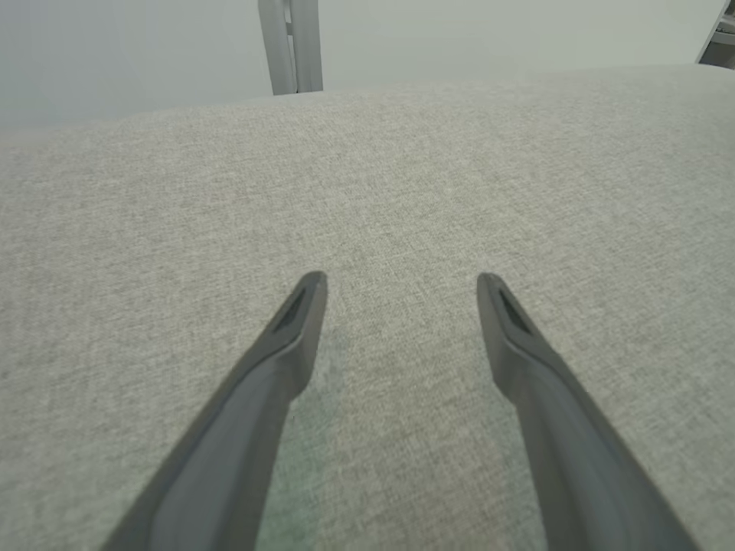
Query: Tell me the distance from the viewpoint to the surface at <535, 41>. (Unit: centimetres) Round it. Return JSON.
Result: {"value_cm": 63}
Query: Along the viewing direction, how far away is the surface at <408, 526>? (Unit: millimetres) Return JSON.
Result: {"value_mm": 86}
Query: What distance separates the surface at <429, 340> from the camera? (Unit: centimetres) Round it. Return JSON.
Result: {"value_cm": 12}
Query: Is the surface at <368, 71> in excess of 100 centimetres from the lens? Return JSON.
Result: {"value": false}
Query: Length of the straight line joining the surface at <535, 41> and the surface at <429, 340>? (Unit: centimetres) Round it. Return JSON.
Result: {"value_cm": 74}
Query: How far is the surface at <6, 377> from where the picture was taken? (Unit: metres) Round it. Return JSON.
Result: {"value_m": 0.11}
